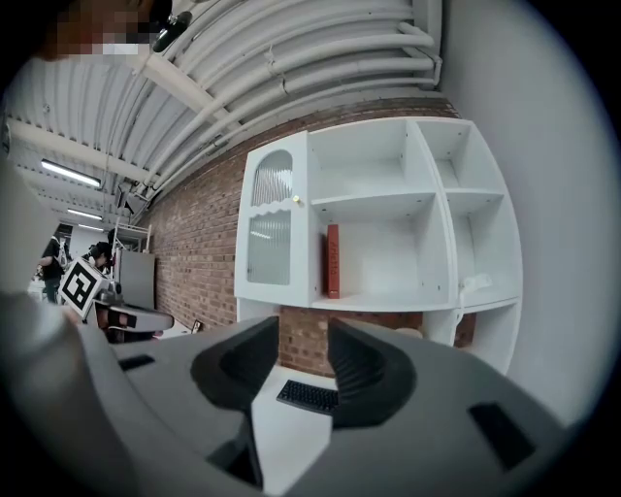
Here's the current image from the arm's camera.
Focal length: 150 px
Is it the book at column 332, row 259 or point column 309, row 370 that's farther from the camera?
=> Point column 309, row 370
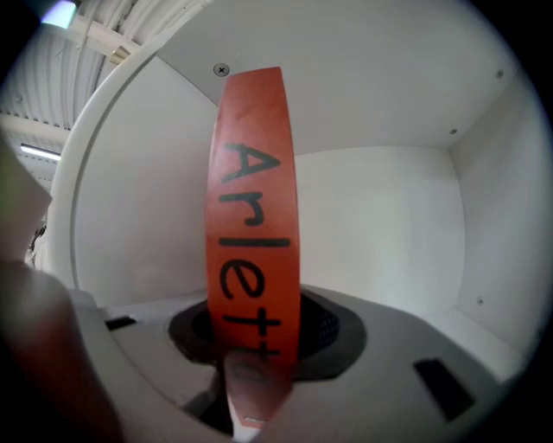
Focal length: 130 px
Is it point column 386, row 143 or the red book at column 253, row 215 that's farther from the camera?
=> Point column 386, row 143
